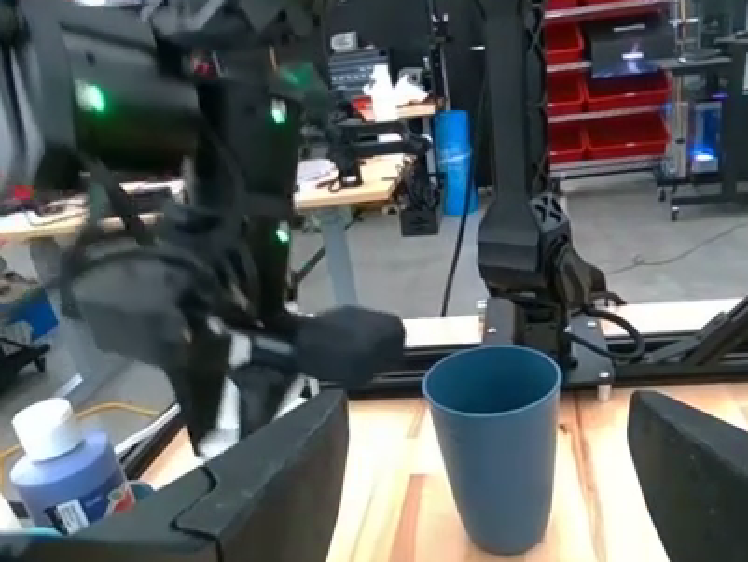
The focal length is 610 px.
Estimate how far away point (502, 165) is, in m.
0.508
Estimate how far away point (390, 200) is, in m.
1.891
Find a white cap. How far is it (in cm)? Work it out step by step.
Position in the image: (49, 434)
Edge pixels: (37, 404), (58, 456)
Apparent span = sqrt((58 - 37)^2 + (456 - 404)^2) = 56 px
Real span ≈ 3.0 cm
Distance from the camera = focal length * real span / apparent span = 610 * 3.0 / 56 = 32.7 cm
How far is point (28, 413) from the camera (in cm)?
31.7
